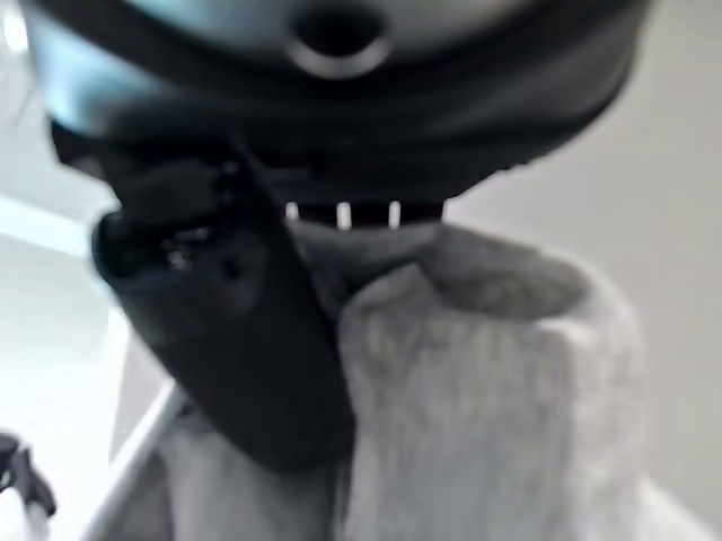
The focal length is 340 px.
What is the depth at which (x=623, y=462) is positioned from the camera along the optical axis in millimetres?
68

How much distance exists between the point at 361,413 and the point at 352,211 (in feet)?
0.158

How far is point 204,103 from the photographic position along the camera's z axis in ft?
0.154

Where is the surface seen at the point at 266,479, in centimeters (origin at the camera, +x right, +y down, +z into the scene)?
(-2.1, 4.5, 7.8)

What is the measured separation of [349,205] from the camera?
8.5 cm

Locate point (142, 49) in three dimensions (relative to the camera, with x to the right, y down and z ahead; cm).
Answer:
(-2.7, -2.9, 4.2)

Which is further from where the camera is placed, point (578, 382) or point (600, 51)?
point (578, 382)

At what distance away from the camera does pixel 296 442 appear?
0.074 metres

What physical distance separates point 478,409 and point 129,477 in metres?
0.076

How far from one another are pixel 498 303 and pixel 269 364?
0.053m

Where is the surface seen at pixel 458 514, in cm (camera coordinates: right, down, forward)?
(2.0, 4.6, 6.8)

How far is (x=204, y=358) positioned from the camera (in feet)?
0.202

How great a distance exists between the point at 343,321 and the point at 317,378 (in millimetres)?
14

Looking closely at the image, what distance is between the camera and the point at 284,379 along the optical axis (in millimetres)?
66

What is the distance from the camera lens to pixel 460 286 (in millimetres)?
83

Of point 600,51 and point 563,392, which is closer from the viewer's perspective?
point 600,51

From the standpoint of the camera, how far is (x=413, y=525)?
6.9 cm

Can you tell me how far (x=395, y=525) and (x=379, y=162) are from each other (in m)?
0.071

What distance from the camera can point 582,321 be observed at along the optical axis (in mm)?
70

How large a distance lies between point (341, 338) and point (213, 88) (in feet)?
0.168

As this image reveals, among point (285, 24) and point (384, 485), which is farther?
point (384, 485)
